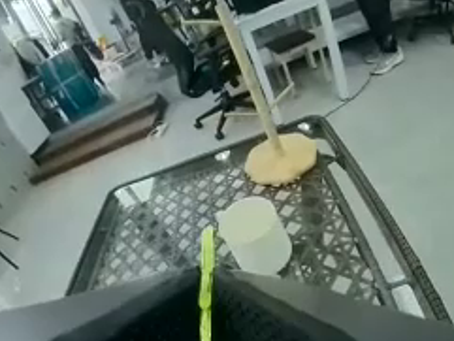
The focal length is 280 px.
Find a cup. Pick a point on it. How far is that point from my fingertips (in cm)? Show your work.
Where the fingertips would meet: at (195, 268), depth ≈ 10.7 cm
Cup: at (251, 228), depth ≈ 36.0 cm
Ahead = object depth - fingertip depth = 36.0 - 10.7 = 25.3 cm
Right of the fingertips ≈ 5.7 cm
Down from the fingertips ≈ 7.0 cm
Straight-line distance = √(ahead² + right² + down²) = √(25.3² + 5.7² + 7.0²) = 26.9 cm
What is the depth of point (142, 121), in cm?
284.8
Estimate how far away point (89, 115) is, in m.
3.666
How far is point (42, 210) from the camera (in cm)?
239.0
